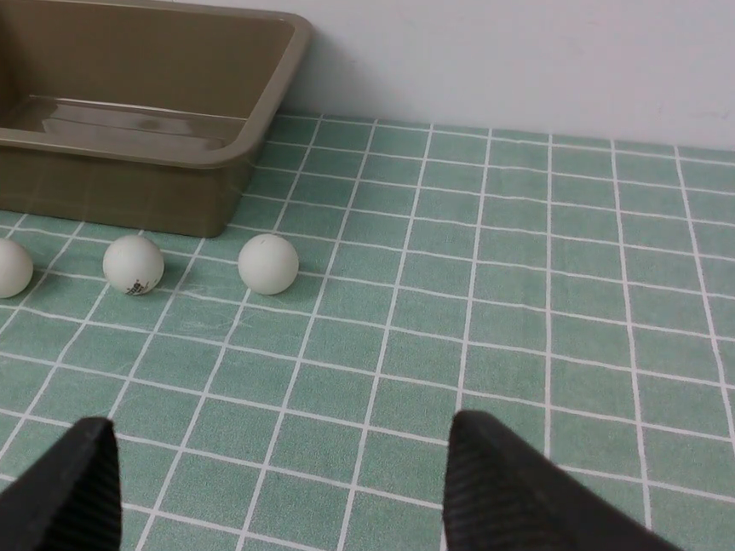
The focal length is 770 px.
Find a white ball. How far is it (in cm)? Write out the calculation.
Pixel: (267, 255)
Edges: (246, 242), (289, 285)
Apparent size = sqrt((289 - 246)^2 + (285 - 242)^2) = 61 px
Actual size: about 3.9 cm
Distance = focal length * actual size / apparent size = 770 * 3.9 / 61 = 49.2 cm
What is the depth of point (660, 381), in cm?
45.0
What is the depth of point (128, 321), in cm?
50.6
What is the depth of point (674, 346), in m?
0.469
